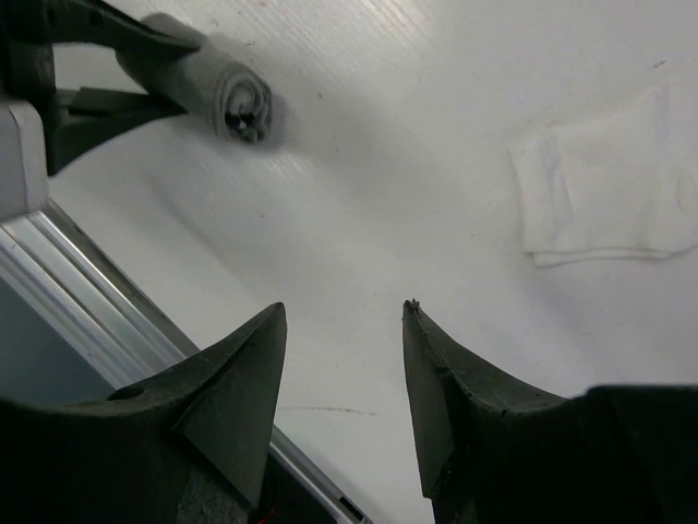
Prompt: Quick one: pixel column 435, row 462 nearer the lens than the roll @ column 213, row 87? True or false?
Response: true

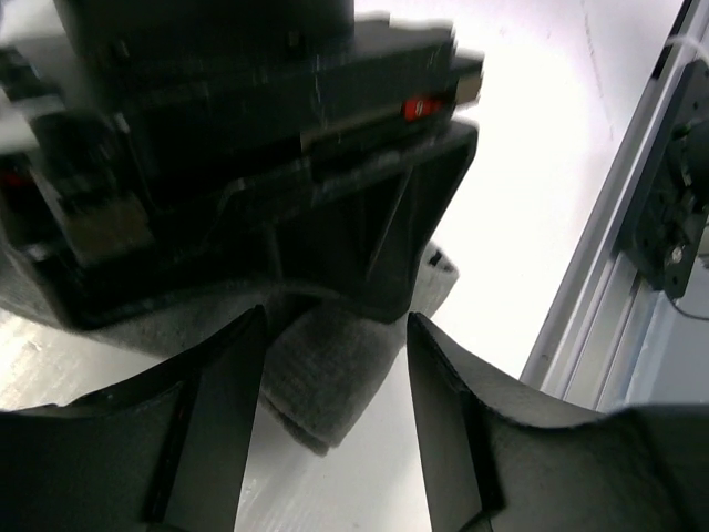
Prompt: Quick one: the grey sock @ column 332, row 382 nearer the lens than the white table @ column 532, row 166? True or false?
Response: true

